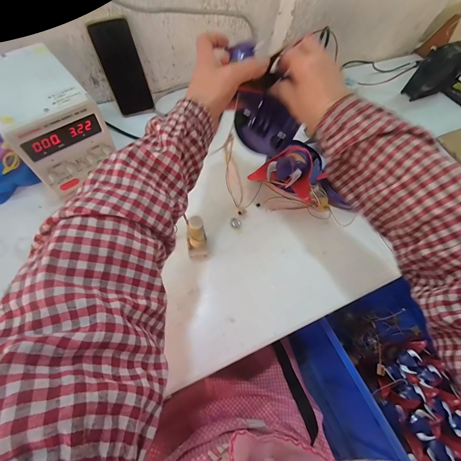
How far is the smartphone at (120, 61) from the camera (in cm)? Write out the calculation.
Opposite edges: (105, 20), (136, 114)
Real size parallel to the image plane ≈ 19.9 cm
Apparent size = √((136 - 105)² + (114 - 20)²) = 99 px
Focal length ≈ 260 px
Distance from the camera = focal length · real size / apparent size = 260 · 19.9 / 99 = 52.3 cm
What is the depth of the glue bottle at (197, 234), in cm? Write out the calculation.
Opposite edges: (195, 215), (199, 257)
Real size parallel to the image plane ≈ 6.7 cm
Apparent size = √((199 - 195)² + (257 - 215)²) = 42 px
Distance from the camera = focal length · real size / apparent size = 260 · 6.7 / 42 = 41.5 cm
